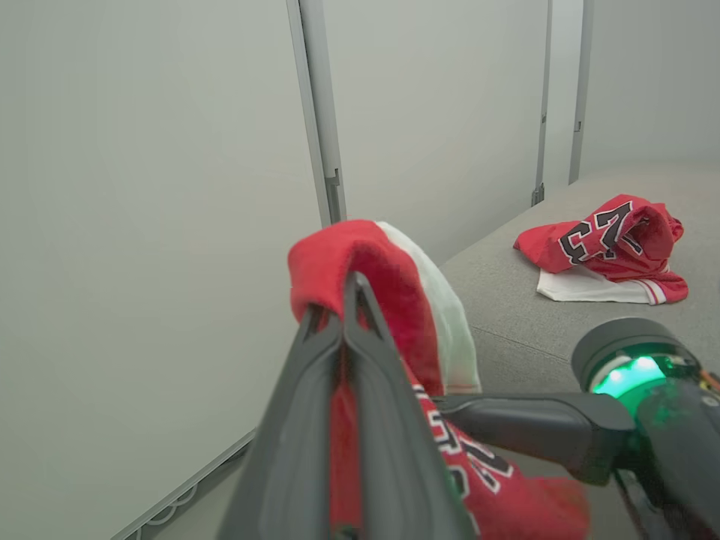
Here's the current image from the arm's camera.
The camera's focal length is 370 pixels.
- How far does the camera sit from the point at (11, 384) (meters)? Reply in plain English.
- In camera coordinates, the point at (11, 384) has a depth of 0.410 m.
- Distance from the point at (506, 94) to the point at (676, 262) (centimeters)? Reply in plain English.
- Measured point to point, the point at (676, 262) and the point at (506, 94) are 88.4 cm apart.
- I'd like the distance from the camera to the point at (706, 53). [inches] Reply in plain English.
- In camera coordinates, the point at (706, 53) has a depth of 37.1 in.
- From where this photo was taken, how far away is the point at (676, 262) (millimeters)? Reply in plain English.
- Relative to the camera, the point at (676, 262) sits at a depth of 495 mm.
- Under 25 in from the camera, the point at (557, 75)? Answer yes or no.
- No
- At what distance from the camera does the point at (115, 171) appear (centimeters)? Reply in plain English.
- The camera sees the point at (115, 171) at a depth of 44.4 cm.
